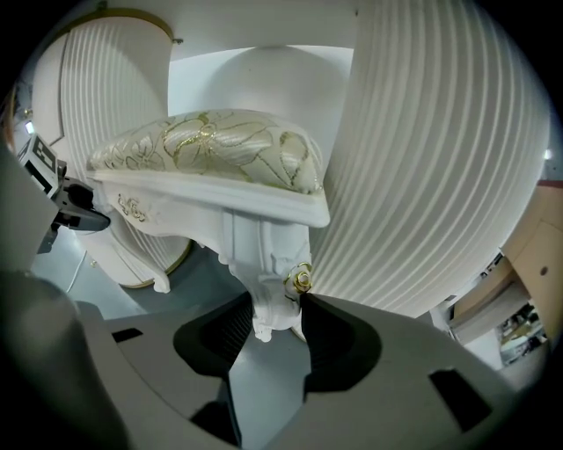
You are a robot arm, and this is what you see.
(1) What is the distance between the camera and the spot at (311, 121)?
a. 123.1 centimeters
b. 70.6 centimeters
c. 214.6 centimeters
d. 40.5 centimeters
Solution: d
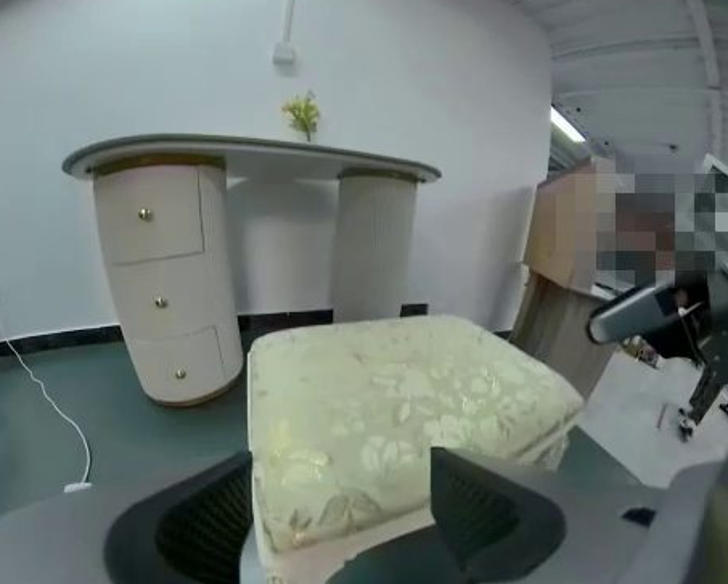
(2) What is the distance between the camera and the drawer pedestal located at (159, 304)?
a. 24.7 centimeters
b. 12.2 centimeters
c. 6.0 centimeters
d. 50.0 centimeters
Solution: d
